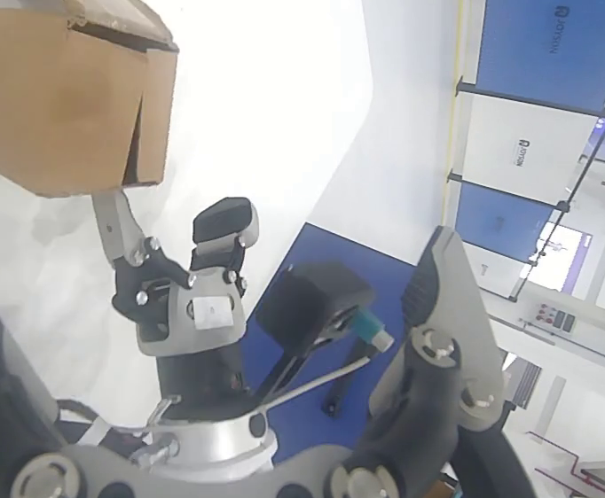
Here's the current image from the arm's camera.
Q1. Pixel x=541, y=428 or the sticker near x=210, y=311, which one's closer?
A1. sticker near x=210, y=311

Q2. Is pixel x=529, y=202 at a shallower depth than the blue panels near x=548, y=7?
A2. No.

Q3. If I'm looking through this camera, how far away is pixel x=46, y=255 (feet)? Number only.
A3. 0.9

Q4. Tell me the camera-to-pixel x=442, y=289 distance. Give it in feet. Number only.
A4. 0.4

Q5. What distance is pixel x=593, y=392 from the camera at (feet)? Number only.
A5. 19.4

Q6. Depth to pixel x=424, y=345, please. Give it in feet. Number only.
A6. 0.3

